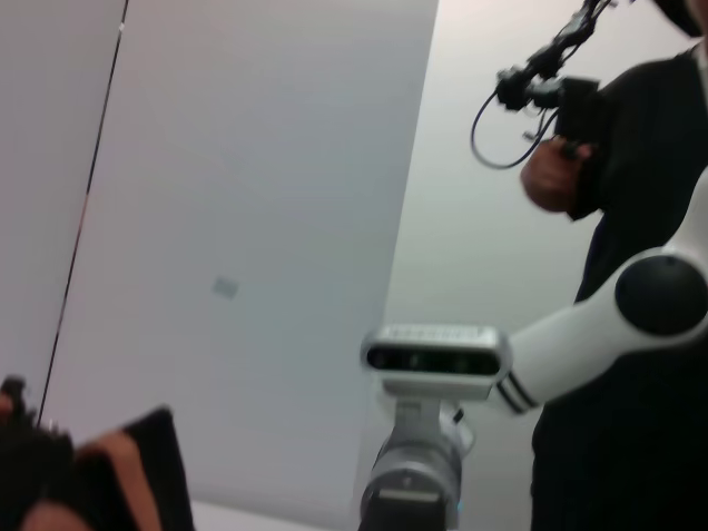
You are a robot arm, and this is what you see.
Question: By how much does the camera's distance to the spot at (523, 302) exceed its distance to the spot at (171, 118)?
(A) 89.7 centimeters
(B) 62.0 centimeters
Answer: (A) 89.7 centimeters

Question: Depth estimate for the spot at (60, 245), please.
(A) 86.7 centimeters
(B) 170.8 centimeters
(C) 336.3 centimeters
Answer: (A) 86.7 centimeters

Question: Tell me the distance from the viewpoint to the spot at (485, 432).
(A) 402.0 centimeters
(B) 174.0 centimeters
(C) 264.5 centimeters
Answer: (B) 174.0 centimeters

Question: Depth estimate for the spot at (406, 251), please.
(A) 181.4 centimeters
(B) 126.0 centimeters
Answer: (A) 181.4 centimeters

